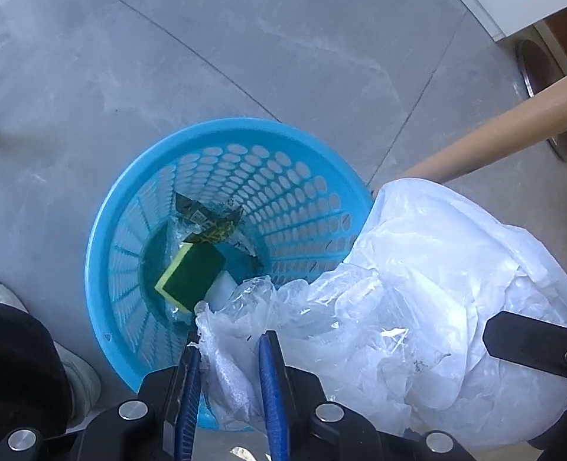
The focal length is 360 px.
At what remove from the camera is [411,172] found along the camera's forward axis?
19.99 inches

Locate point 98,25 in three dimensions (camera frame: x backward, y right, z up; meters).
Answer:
(-0.484, -0.293, 0.354)

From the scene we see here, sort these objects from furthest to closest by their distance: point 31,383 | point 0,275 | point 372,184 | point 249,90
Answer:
point 372,184 > point 249,90 > point 0,275 > point 31,383

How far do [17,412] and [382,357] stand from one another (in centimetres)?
25.3

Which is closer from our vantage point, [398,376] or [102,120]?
[398,376]

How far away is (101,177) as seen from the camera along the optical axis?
18.60 inches

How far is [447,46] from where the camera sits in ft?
2.603

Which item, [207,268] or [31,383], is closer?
[31,383]

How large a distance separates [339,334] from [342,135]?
1.813 ft

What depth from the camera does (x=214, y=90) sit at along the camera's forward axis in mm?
550

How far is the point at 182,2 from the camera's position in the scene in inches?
21.37

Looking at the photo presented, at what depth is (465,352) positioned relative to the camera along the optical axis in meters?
0.127

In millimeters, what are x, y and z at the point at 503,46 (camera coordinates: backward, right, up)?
(-930, 748, 608)

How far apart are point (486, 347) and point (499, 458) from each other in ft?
3.502

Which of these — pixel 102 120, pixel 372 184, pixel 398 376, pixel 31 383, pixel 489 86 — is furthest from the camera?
pixel 489 86

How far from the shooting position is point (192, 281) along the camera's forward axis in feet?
1.434

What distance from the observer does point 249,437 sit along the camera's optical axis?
518 mm

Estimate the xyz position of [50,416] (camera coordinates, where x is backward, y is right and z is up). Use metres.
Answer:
(-0.236, -0.197, -0.160)

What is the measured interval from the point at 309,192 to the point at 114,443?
0.340 meters

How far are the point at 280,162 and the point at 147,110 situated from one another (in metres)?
0.276

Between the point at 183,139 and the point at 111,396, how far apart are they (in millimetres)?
393

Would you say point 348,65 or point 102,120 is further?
point 348,65

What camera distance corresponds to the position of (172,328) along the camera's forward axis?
46.1 centimetres
